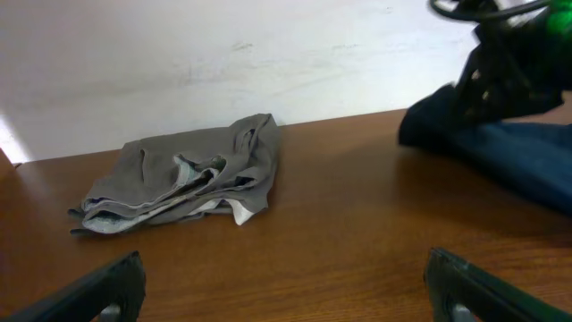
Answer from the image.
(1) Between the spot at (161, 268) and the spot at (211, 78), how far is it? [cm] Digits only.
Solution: 37.2
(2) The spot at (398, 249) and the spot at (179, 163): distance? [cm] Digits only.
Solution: 30.3
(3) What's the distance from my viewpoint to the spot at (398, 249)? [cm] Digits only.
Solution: 31.0
